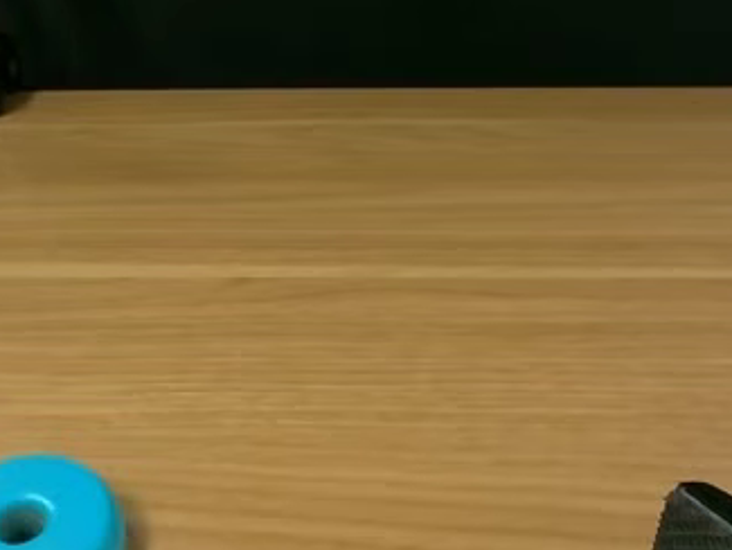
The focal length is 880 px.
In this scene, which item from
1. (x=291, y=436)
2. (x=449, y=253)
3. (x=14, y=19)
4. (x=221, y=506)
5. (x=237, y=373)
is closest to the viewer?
(x=221, y=506)

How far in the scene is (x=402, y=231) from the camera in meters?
0.457

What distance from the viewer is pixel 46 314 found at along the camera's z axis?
0.381 m

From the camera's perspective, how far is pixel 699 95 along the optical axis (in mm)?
617

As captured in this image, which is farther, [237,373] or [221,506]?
[237,373]

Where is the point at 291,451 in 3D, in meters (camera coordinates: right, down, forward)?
(-0.028, 0.064, 0.324)

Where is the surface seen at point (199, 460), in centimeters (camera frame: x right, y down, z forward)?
(-6.1, 6.7, 31.7)

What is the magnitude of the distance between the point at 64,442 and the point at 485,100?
38.6 cm

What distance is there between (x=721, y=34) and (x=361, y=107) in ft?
1.016

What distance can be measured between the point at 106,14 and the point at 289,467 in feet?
1.604

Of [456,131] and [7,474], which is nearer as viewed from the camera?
[7,474]

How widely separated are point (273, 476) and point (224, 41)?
18.42 inches

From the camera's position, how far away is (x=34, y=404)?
333 mm

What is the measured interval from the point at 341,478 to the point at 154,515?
0.066m

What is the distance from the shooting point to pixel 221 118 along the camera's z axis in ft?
1.843

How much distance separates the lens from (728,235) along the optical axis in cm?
46.7

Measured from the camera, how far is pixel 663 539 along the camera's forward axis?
0.100 m

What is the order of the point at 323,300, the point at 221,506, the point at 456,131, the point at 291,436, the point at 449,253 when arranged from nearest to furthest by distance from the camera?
the point at 221,506, the point at 291,436, the point at 323,300, the point at 449,253, the point at 456,131

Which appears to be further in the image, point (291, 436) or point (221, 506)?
point (291, 436)

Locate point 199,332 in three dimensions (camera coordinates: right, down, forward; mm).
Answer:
(-73, 25, 379)

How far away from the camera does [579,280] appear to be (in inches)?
16.81

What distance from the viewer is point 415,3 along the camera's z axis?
682 mm
